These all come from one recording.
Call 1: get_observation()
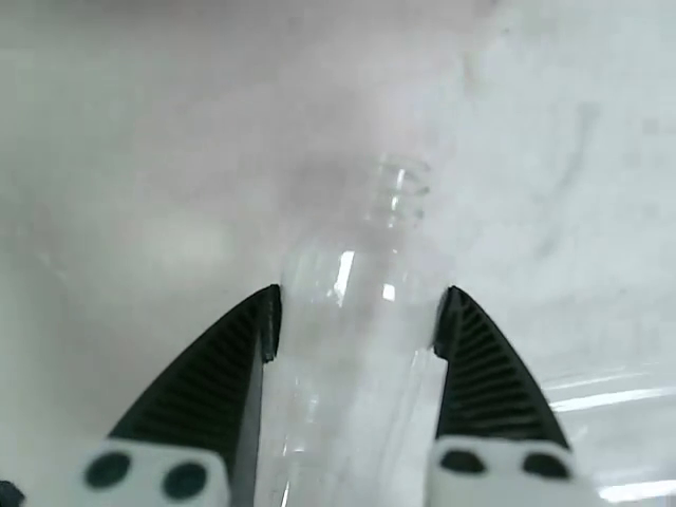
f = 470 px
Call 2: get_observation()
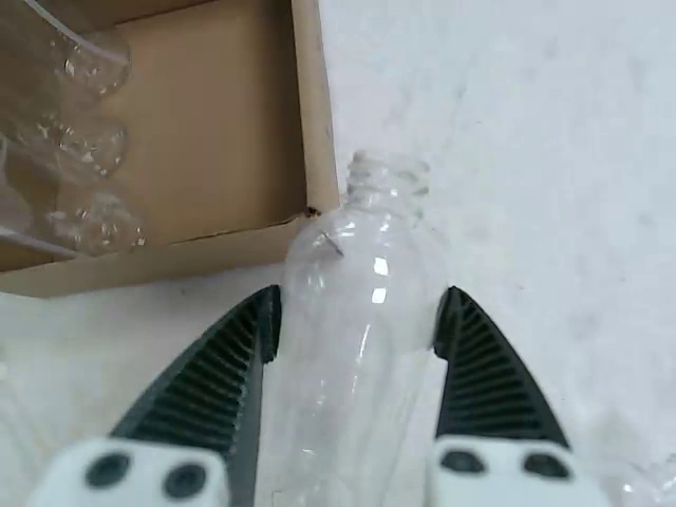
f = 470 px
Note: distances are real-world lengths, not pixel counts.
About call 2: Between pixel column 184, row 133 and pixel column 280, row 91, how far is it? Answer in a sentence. The distance from pixel column 280, row 91 to pixel column 184, row 133 is 5.6 cm.
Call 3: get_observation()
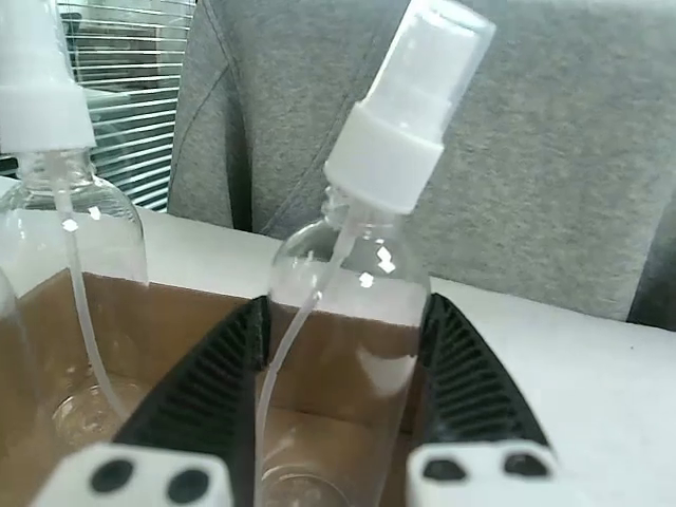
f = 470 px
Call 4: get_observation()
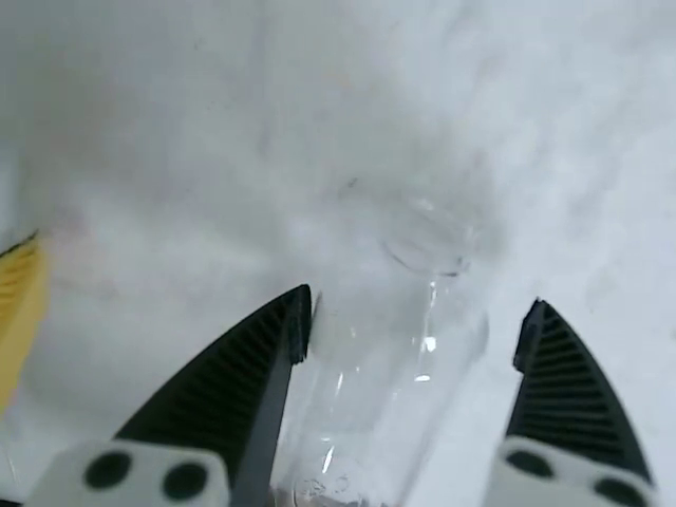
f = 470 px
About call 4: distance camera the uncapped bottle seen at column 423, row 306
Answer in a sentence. Relative to the camera, the uncapped bottle seen at column 423, row 306 sits at a depth of 13.7 cm.
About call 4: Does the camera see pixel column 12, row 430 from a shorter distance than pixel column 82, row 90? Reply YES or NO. NO.
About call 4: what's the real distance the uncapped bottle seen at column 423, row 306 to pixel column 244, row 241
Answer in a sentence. Pixel column 244, row 241 lies at a distance from the uncapped bottle seen at column 423, row 306 of about 5.4 cm.
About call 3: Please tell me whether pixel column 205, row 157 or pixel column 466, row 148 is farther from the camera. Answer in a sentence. Measured from the camera, the farther of pixel column 205, row 157 and pixel column 466, row 148 is pixel column 205, row 157.
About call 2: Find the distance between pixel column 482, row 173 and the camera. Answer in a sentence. By my estimate, pixel column 482, row 173 is 21.7 cm from the camera.
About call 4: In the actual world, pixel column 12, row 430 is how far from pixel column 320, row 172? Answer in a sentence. The distance separating pixel column 12, row 430 and pixel column 320, row 172 is roughly 16.6 cm.
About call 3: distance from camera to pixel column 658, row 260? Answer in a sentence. Pixel column 658, row 260 is at a depth of 27.2 cm.
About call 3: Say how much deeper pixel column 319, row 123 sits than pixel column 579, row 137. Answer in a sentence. Along the optical axis, pixel column 319, row 123 is offset behind pixel column 579, row 137 by 7.7 cm.
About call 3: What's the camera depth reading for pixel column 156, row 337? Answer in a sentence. The camera sees pixel column 156, row 337 at a depth of 18.4 cm.
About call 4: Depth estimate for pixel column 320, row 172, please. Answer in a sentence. The z-distance from the camera to pixel column 320, row 172 is 11.8 cm.
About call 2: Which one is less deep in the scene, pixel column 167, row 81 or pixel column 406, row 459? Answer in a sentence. Pixel column 167, row 81 and pixel column 406, row 459 differ in depth, and the closer of them is pixel column 406, row 459.
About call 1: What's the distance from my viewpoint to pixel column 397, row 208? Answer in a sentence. Pixel column 397, row 208 has a depth from the camera of 14.0 cm.
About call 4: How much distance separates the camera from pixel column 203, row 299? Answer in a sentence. The depth of pixel column 203, row 299 is 14.3 cm.
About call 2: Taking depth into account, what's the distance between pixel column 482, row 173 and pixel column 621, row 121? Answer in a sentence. The segment joining pixel column 482, row 173 and pixel column 621, row 121 has a length of 6.4 cm.
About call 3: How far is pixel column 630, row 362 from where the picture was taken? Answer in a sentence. The camera sees pixel column 630, row 362 at a depth of 25.2 cm.
